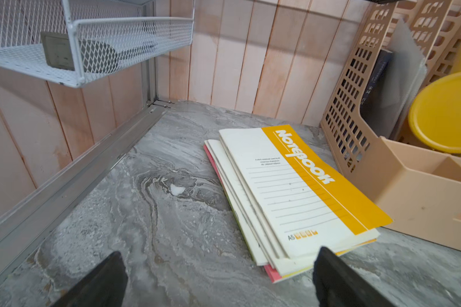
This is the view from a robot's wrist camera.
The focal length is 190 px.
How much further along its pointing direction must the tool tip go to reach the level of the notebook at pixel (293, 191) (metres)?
0.124 m
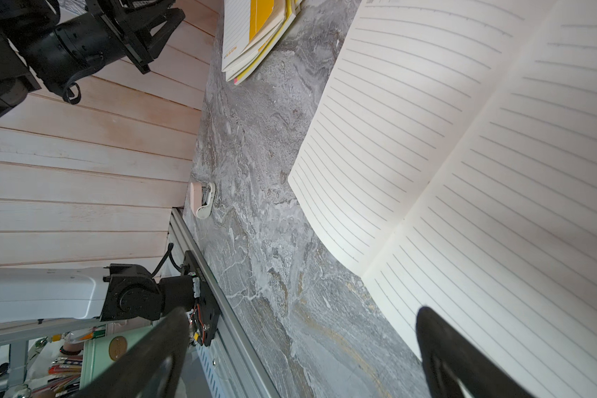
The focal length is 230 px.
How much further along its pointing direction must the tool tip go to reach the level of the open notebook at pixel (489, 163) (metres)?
0.067 m
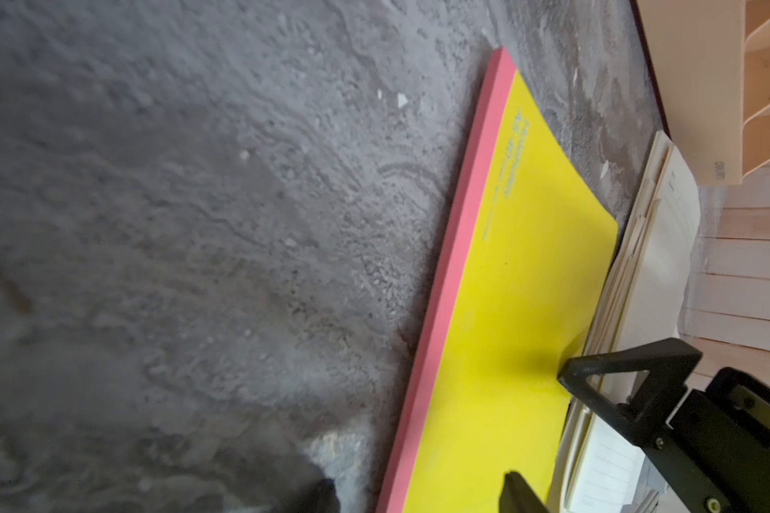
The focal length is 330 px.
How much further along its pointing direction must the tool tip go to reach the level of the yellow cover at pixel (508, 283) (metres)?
0.063 m
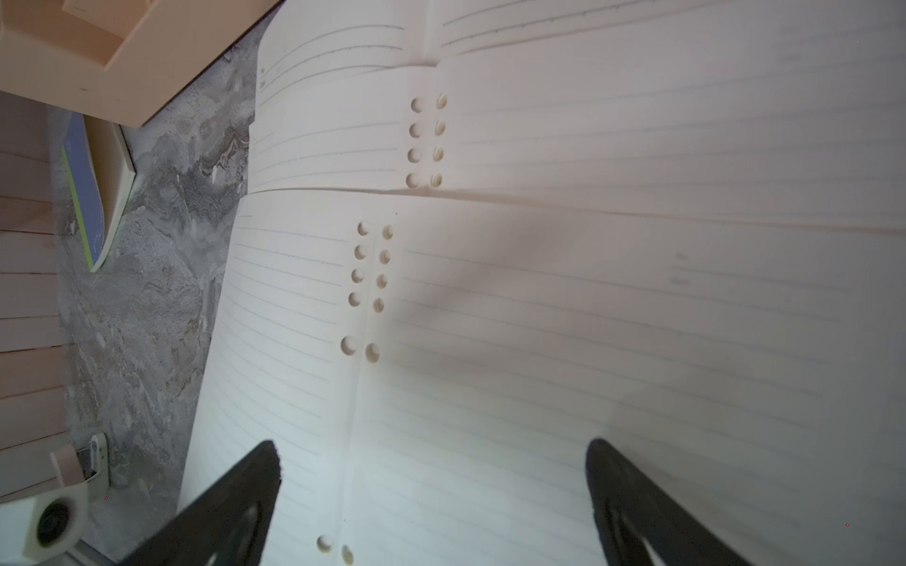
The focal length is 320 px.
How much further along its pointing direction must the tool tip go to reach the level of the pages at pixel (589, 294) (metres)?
0.034 m
